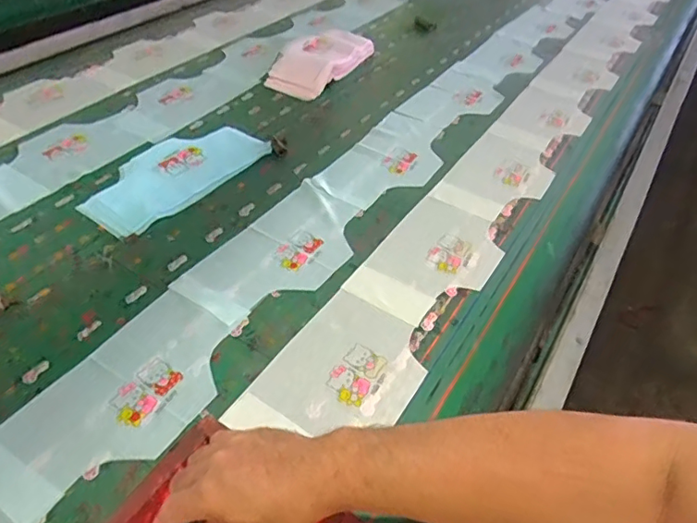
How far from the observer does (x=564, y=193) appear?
3.344 feet

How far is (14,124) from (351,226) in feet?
2.340

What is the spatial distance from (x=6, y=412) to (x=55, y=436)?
0.082m

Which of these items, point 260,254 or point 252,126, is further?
point 252,126

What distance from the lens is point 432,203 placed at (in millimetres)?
918

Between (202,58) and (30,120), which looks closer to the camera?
(30,120)

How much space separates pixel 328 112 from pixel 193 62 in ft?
1.311

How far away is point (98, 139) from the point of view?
40.05 inches

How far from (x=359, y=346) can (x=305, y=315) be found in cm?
8.9

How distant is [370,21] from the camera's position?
1.515 meters

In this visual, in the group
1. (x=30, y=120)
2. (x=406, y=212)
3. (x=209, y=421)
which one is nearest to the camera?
(x=209, y=421)

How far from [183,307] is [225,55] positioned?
0.830 meters

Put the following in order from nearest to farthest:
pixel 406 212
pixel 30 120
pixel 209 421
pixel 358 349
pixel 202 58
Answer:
pixel 209 421 < pixel 358 349 < pixel 406 212 < pixel 30 120 < pixel 202 58

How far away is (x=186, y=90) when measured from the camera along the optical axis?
1.191 metres

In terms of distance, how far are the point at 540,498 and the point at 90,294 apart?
62.6 cm

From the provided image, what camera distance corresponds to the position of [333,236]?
84.6 cm

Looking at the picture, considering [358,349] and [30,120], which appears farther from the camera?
[30,120]

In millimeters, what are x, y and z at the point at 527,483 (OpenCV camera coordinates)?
(121, 150, 359)

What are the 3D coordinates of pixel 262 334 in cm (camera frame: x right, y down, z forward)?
(-11.1, 9.6, 69.4)

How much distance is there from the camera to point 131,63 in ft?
4.196

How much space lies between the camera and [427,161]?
1019mm

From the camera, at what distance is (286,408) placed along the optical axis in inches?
24.42

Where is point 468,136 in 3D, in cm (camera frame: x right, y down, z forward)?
(25.5, -26.7, 113.4)
